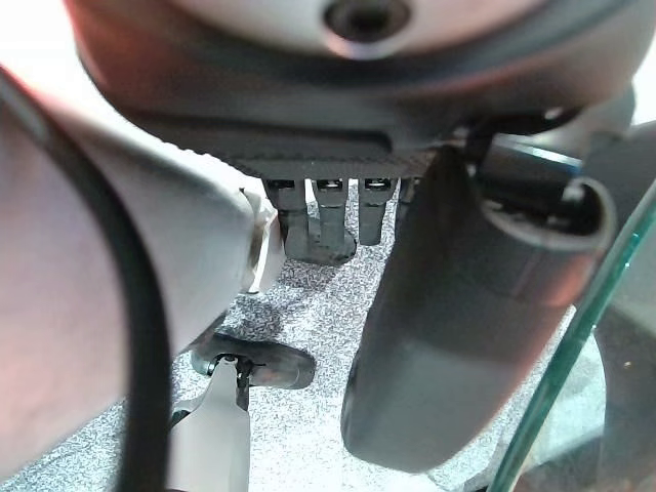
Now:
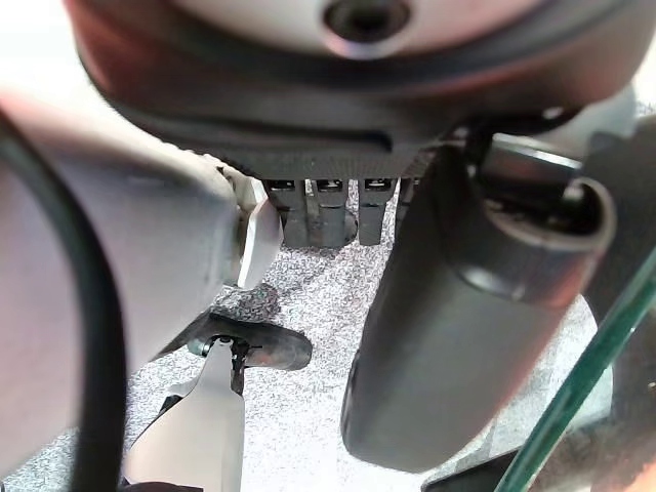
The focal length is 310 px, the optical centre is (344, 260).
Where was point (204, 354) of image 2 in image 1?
[209, 373]
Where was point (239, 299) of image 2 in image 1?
[243, 318]
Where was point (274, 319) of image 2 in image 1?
[277, 337]
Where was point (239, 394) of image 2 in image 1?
[244, 410]
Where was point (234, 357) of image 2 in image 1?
[238, 375]
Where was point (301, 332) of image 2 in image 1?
[304, 350]
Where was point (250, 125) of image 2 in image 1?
on the gripper
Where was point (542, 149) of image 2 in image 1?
moved
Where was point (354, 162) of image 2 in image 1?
on the gripper
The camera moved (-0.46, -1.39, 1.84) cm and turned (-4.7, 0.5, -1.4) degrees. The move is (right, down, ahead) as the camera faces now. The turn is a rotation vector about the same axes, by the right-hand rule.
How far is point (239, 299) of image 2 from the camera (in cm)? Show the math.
Match in image 1: (243, 318)
Lens distortion: small
Without the rotation = (243, 318) rotated by (4.7, -0.5, 1.4) degrees = (240, 290)
Shift in y = 290 - 299 = -9 px, too small to triangulate
Depth by eye: about 51.3 cm
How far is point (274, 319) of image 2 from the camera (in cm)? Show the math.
Match in image 1: (277, 337)
Lens distortion: small
Without the rotation = (277, 337) rotated by (4.7, -0.5, 1.4) degrees = (274, 309)
Shift in y = 309 - 319 = -10 px
Pixels from centre = 309 - 260 = 49 px
Depth = (focal length * move down - pixels from centre * move ahead) / shift = (310 * (-1.39) - 49 * 1.84) / (-10) = (-430.9 - 90.16) / (-10) = -521.06 / (-10) = 52.1 cm
